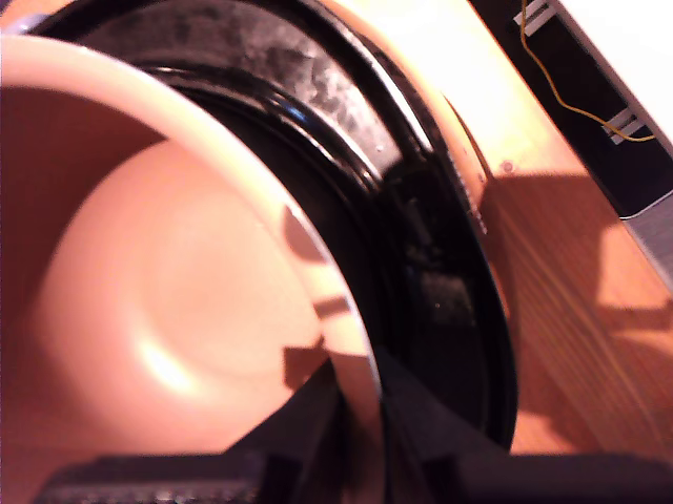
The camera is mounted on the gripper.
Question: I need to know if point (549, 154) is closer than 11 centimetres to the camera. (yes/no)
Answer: no

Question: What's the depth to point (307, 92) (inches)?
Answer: 5.7 inches

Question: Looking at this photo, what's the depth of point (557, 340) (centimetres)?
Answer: 29.3 centimetres

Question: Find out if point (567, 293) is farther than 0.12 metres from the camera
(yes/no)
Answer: yes

